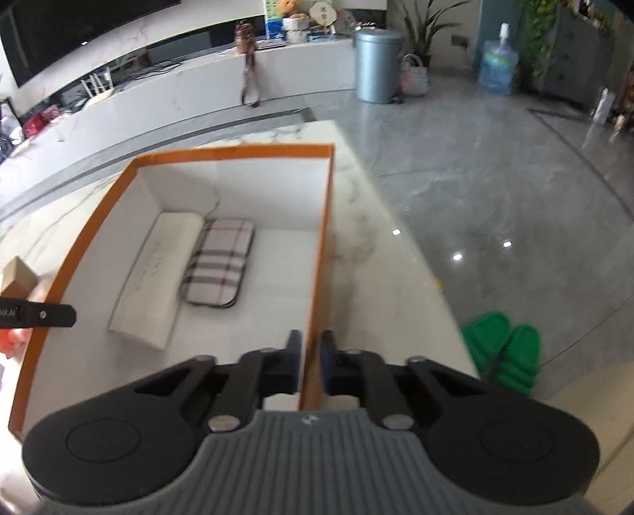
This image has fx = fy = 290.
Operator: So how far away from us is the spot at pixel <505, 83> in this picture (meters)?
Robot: Approximately 1.5 m.
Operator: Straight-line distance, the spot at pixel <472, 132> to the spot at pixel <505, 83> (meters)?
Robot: I get 1.0 m.
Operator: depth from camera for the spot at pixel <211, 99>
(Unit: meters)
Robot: It's 1.4 m away.
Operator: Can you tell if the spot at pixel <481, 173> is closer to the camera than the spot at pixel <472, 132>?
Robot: yes
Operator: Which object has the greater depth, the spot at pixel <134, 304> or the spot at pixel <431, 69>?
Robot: The more distant is the spot at pixel <431, 69>.
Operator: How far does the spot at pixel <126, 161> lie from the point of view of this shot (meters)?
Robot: 1.3 m, roughly.
